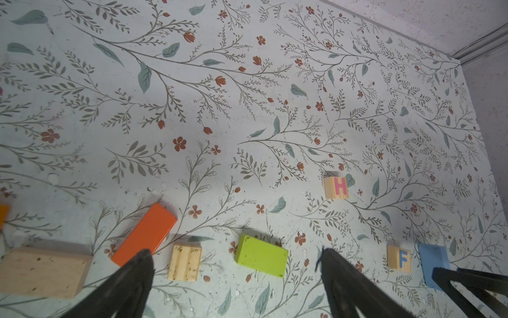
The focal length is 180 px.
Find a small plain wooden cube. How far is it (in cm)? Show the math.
Position in the image: (336, 183)
Edges: (324, 188), (347, 187)
Span in pixels = √((347 − 324)² + (188 − 187)²) = 23 px
Real span ≈ 3.3 cm
Distance = focal length × real span / span in pixels = 180 × 3.3 / 23 = 25.8 cm
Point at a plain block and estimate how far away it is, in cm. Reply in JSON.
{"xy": [41, 273], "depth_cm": 15.1}
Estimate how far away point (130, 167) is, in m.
0.201
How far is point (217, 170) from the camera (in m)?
0.230
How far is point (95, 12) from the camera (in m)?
0.227
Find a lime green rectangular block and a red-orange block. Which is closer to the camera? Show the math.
Lime green rectangular block: pixel (265, 257), depth ≈ 21.0 cm
Red-orange block: pixel (152, 229), depth ≈ 18.3 cm
Compare the depths: 18.3 < 21.0
Closer to the camera: red-orange block
